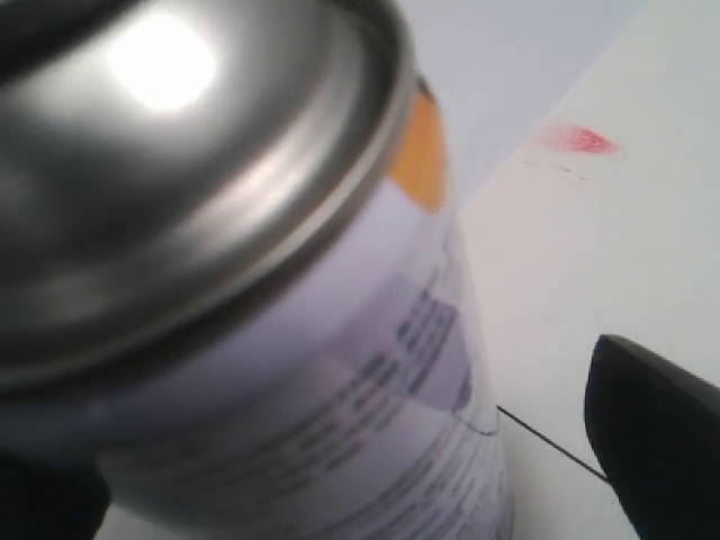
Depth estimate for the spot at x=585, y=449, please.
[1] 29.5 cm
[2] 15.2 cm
2
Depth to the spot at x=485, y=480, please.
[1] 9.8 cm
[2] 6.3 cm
1
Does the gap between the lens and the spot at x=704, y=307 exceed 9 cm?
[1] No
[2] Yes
2
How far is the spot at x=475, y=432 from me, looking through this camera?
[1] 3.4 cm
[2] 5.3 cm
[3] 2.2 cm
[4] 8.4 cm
4
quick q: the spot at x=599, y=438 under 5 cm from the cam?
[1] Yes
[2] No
2
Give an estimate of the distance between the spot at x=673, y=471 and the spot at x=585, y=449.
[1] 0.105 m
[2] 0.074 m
2
